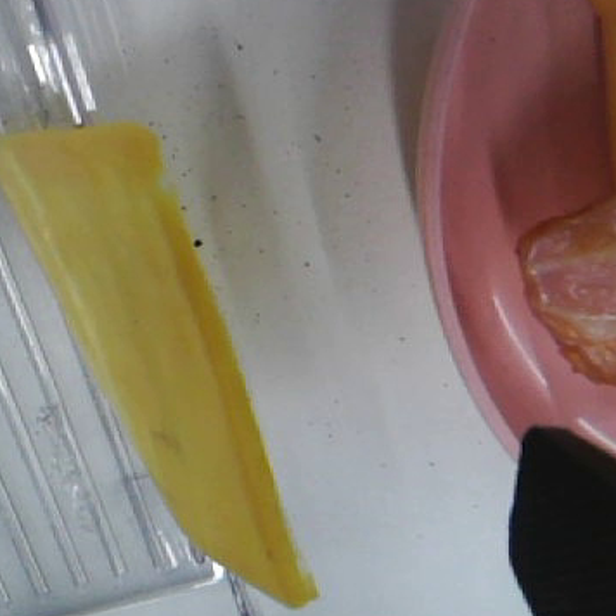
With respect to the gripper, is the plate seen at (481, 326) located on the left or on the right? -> Right.
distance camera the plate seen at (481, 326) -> ~19.0 cm.
